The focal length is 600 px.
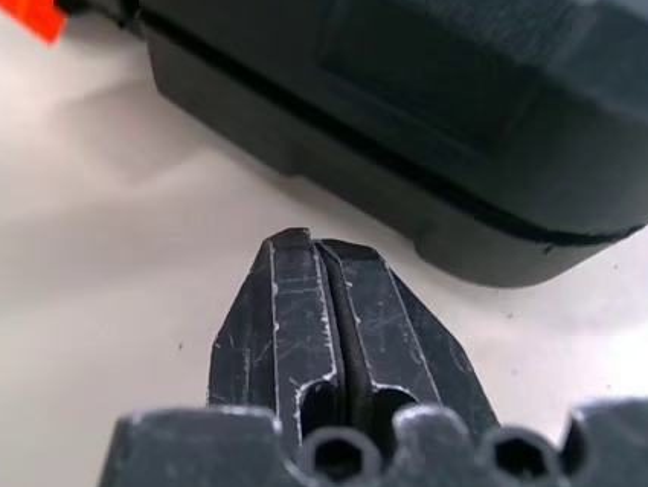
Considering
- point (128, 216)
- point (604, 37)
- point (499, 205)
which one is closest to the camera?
point (604, 37)

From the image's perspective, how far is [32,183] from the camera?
0.410 feet

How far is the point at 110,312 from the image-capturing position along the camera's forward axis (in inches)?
4.55

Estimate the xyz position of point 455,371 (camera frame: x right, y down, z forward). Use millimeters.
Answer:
(14, 14, 67)

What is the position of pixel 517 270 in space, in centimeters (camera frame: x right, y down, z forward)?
(3.8, 0.5, 12.2)

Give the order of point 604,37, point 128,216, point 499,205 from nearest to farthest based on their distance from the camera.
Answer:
point 604,37 < point 499,205 < point 128,216

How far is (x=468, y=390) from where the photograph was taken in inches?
2.56

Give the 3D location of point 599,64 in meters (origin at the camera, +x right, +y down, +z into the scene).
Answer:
(0.036, -0.023, 0.081)

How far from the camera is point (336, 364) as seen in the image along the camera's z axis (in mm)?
64

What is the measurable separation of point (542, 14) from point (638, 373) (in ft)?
0.274

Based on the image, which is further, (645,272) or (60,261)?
(645,272)

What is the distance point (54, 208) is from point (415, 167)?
0.247 ft

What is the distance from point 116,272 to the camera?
11.9 cm

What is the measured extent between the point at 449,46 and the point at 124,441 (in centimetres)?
6.6

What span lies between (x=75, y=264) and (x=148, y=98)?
0.044 meters

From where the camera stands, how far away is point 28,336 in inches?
4.39

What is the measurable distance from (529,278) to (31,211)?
0.342 feet

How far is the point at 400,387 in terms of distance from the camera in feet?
0.205

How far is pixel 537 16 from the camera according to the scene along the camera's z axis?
0.080 m

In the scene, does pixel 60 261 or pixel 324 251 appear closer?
pixel 324 251

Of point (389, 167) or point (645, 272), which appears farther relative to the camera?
point (645, 272)

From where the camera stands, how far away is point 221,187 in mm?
130
